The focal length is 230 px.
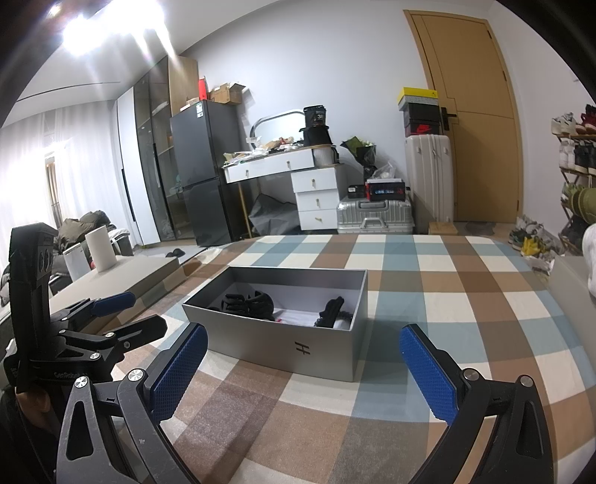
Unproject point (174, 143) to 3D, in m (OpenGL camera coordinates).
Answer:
(-1.273, 1.126, -1.771)

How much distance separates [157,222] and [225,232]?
1195mm

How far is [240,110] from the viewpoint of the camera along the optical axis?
1.958 m

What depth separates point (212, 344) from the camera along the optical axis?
231 mm

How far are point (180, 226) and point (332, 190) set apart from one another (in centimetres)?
182.7

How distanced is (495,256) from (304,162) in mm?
1447

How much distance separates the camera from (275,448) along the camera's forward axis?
128mm

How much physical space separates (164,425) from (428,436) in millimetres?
224

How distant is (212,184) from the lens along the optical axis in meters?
1.853

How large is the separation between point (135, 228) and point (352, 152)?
117.58 inches

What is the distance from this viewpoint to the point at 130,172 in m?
2.199

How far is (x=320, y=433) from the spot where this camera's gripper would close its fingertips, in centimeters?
9.7

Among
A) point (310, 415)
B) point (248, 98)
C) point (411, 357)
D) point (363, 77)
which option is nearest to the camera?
point (411, 357)

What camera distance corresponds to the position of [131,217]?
2.498 meters

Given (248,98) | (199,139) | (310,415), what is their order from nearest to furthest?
(310,415) → (199,139) → (248,98)

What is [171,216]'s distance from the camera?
2341 mm

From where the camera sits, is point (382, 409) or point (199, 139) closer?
point (382, 409)

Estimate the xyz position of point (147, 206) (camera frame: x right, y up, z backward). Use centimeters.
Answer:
(-200.1, 65.6, -236.5)

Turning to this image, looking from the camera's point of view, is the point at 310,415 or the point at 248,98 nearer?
the point at 310,415

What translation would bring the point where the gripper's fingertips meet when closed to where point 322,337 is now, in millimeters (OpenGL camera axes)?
(12, -23, -37)

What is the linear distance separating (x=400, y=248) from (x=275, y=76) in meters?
2.201

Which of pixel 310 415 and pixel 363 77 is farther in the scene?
pixel 363 77

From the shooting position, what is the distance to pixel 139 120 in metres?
1.861

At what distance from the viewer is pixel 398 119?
1523mm

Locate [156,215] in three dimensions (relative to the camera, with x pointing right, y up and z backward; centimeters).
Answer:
(-185.5, 54.2, -239.7)

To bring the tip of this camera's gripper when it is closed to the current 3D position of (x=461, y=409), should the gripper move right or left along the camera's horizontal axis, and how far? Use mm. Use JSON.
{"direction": "right", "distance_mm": 43}

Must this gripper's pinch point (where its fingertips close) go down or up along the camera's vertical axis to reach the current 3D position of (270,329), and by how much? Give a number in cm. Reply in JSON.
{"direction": "down", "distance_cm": 2.2}
